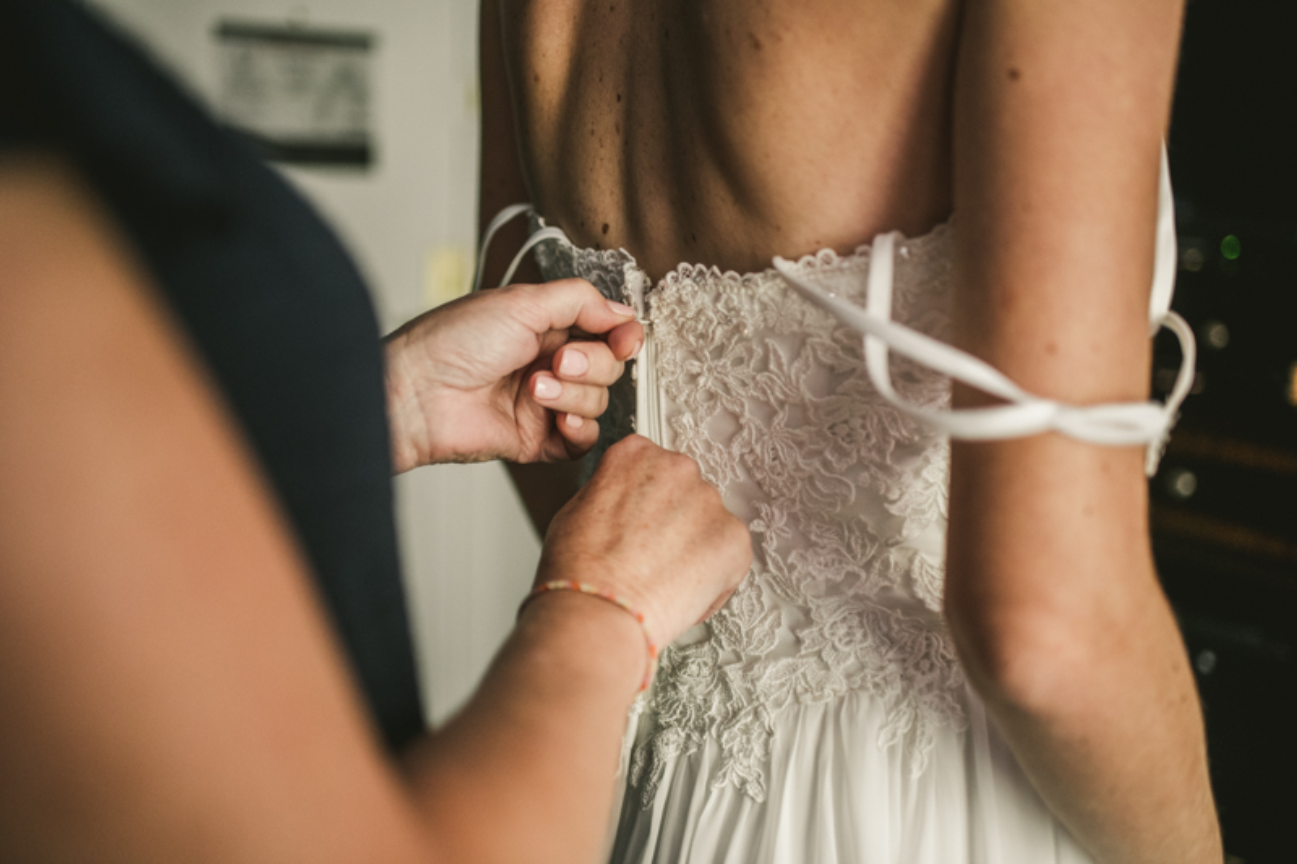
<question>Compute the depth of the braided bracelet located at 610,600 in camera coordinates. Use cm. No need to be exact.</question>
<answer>48 cm.</answer>
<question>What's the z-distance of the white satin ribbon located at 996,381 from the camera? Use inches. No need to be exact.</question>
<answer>18 in.</answer>
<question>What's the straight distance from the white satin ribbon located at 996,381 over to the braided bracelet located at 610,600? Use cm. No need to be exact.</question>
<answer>18 cm.</answer>
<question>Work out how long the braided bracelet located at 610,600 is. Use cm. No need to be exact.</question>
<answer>6 cm.</answer>
